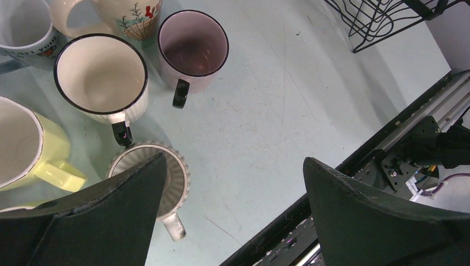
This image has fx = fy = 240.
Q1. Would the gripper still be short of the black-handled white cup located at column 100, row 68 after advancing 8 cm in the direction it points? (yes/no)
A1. Yes.

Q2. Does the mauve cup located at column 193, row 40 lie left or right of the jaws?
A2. Left.

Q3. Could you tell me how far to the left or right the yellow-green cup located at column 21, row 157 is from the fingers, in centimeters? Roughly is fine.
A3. Left by 25 cm.

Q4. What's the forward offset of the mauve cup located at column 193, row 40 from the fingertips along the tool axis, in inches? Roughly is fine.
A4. Roughly 10 in.

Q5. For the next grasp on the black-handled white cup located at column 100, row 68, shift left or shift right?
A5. Left.

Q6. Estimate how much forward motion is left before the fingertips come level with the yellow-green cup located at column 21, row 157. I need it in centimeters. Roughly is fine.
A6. Roughly 8 cm.

